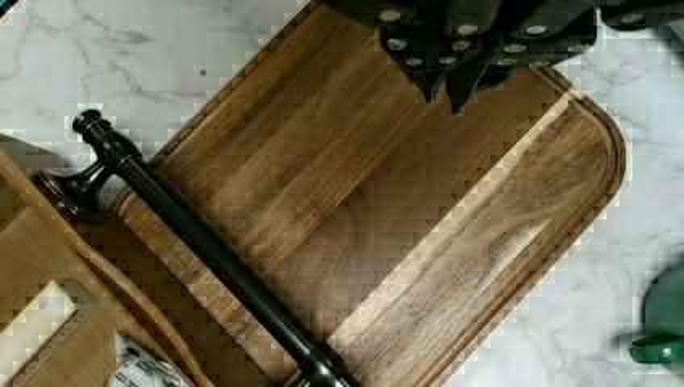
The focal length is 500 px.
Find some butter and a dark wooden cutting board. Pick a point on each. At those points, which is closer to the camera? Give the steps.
Butter: pixel (33, 321), depth ~ 38.5 cm
Dark wooden cutting board: pixel (387, 210), depth ~ 42.6 cm
Compare the depths: 38.5 < 42.6
Closer: butter
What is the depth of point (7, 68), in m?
0.495
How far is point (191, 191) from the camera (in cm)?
44.8
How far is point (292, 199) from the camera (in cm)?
43.6
